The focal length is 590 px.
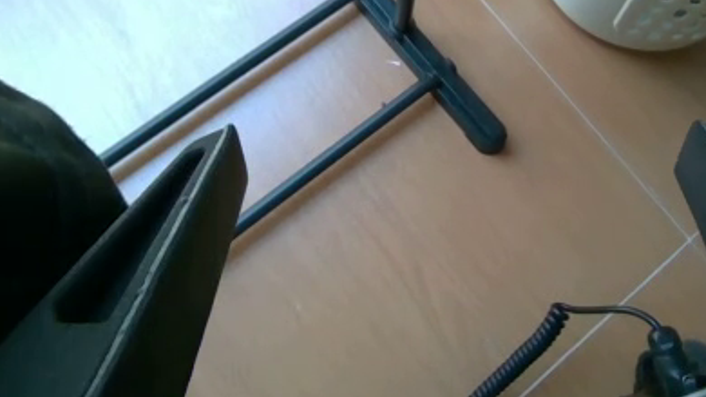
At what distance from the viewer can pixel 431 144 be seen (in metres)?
0.80

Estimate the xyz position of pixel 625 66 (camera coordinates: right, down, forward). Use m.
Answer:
(0.390, -0.190, 0.796)

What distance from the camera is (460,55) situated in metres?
0.82

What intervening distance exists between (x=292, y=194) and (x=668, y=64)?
0.56m

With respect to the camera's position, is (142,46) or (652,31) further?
(142,46)

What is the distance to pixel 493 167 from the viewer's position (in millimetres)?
780

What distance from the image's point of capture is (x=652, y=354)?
0.53 m

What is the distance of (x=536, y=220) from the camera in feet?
2.49

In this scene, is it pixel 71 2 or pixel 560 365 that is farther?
pixel 71 2

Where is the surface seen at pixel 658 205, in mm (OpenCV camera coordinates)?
(408, 10, 746)

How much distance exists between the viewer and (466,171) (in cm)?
78.3

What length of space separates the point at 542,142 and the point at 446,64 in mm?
170

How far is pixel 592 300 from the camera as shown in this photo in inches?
28.66

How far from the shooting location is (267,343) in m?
0.76

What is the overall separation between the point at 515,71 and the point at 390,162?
0.22 m

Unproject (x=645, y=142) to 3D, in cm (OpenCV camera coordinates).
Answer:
(40.3, -7.7, 76.7)

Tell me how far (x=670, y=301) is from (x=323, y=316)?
44.4 centimetres

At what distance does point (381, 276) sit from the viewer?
30.01 inches

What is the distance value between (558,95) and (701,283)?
313 mm

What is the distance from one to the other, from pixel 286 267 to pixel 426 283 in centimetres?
18.0
